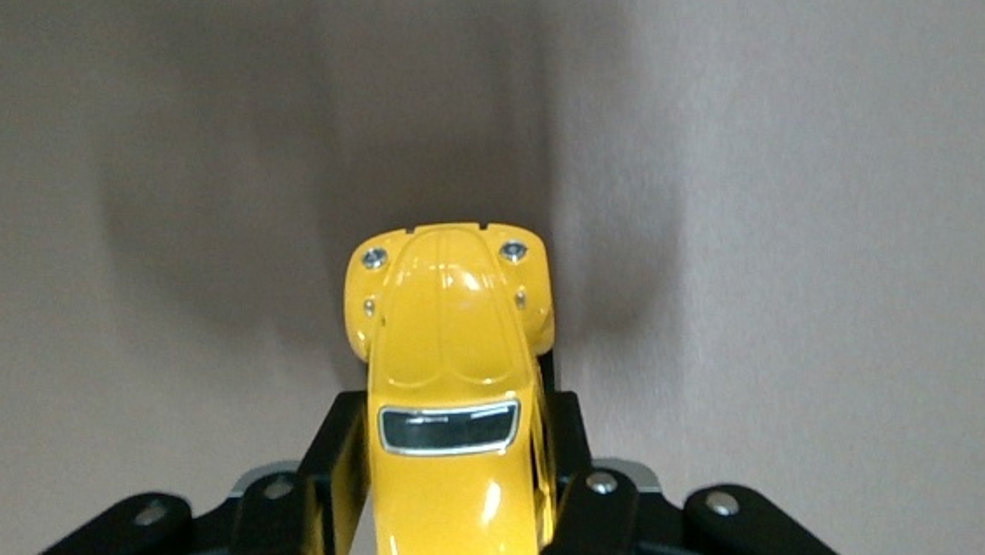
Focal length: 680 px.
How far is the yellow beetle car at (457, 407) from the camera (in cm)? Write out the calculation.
Physical size ~ 3.5 cm
Endpoints: (369, 409), (543, 407)
Apparent size = sqrt((543 - 369)**2 + (409 - 407)**2) = 174 px
Distance = focal length * physical size / apparent size = 680 * 3.5 / 174 = 13.7 cm
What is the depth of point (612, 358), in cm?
16.8
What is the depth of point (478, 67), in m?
0.156
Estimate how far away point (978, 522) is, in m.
0.173
